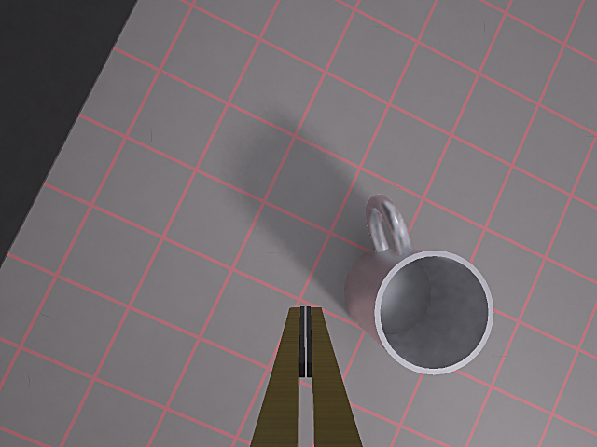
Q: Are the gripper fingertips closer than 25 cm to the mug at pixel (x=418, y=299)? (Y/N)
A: Y
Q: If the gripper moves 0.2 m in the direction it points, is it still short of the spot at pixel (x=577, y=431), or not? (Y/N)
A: N
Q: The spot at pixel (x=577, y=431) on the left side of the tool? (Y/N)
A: N
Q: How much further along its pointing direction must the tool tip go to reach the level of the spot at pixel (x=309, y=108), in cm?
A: ~15.6 cm
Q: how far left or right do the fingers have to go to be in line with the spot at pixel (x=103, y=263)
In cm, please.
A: 13.7 cm to the left
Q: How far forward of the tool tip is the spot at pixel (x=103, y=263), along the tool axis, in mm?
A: ~104 mm
